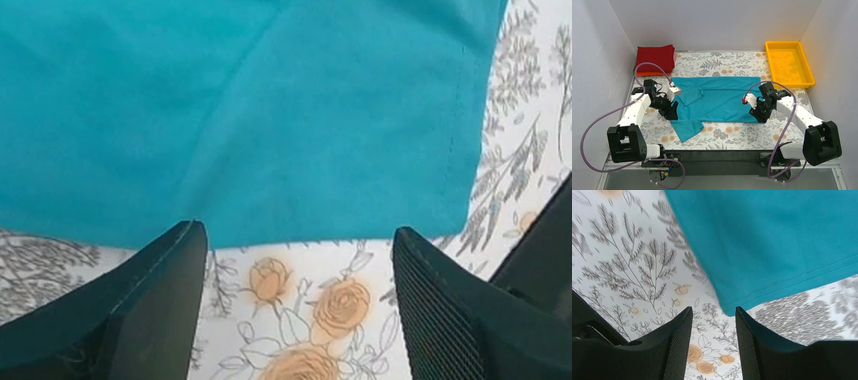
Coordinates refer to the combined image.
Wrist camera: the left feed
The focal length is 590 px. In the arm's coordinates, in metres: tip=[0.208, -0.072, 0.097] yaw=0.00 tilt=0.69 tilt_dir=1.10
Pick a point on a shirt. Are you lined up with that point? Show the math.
Shirt: at (176, 11)
Where the gripper would land if lowered straight down: (220, 157)
Gap right in the image ≈ -0.014 m
Gap up in the image ≈ 0.054 m
Image right, in the arm's axes = (cos(yaw), sin(yaw)) = (cos(0.00), sin(0.00)) = (1.000, 0.000)
Image up, in the arm's axes = (-sin(yaw), cos(yaw)) = (0.000, 1.000)
Move = gap right × image right + gap up × image up = -0.014 × (1.000, 0.000) + 0.054 × (0.000, 1.000) = (-0.014, 0.054) m
New position = tip + move = (0.208, -0.072) + (-0.014, 0.054) = (0.194, -0.018) m
Length of the move = √((-0.014)² + 0.054²) = 0.056 m
Lined up (within 0.02 m)? 0.056 ≥ 0.02, so no
